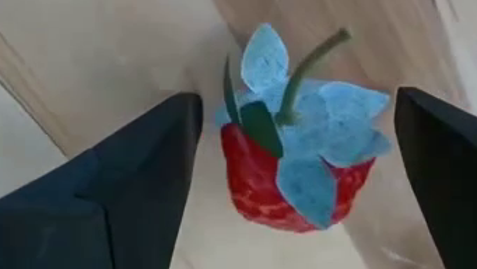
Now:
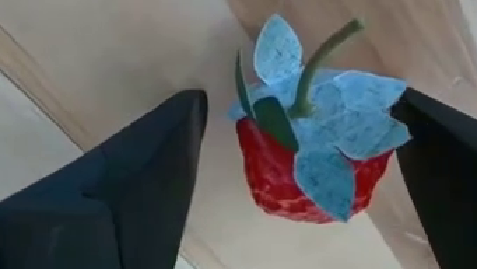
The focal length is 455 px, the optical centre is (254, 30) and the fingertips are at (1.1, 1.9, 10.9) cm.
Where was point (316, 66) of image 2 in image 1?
[303, 76]
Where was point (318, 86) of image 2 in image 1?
[303, 95]
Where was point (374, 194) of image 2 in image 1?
[354, 203]
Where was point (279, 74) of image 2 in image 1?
[265, 83]
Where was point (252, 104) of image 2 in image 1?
[238, 109]
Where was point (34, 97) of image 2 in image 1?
[19, 97]
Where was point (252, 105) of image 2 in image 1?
[239, 111]
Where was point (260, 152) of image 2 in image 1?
[244, 157]
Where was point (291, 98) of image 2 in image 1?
[277, 106]
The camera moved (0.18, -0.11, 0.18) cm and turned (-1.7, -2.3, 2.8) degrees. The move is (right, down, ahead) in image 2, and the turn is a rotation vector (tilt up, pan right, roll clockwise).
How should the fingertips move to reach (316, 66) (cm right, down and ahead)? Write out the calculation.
Match in image 1: (303, 76)
Lens distortion: small
Without the rotation = (303, 76) rotated by (1.7, 2.3, -2.8) degrees = (323, 60)
Shift in x = 323 - 316 = 7 px, too small to triangulate
Depth by eye ≈ 9.7 cm
Right of the camera = (x - centre x) × depth / focal length = (316 - 254) × 9.7 / 455 = 1.3 cm
Down from the camera = (y - centre y) × depth / focal length = (66 - 30) × 9.7 / 455 = 0.8 cm
Offset = (right, down, depth) - fingertips = (1.3, 0.8, 9.7) - (1.1, 1.9, 10.9) = (0.2, -1.1, -1.2) cm
If I closed now, would that point be between the fingertips? maybe
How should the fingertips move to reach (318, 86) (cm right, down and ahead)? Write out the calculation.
Match in image 1: (303, 95)
Lens distortion: small
Without the rotation = (303, 95) rotated by (1.7, 2.3, -2.8) degrees = (324, 79)
Shift in y = 79 - 86 = -7 px, too small to triangulate
Depth by eye ≈ 9.2 cm
Right of the camera = (x - centre x) × depth / focal length = (318 - 254) × 9.2 / 455 = 1.3 cm
Down from the camera = (y - centre y) × depth / focal length = (86 - 30) × 9.2 / 455 = 1.1 cm
Offset = (right, down, depth) - fingertips = (1.3, 1.1, 9.2) - (1.1, 1.9, 10.9) = (0.2, -0.8, -1.7) cm
If I closed now, would that point be between the fingertips? maybe
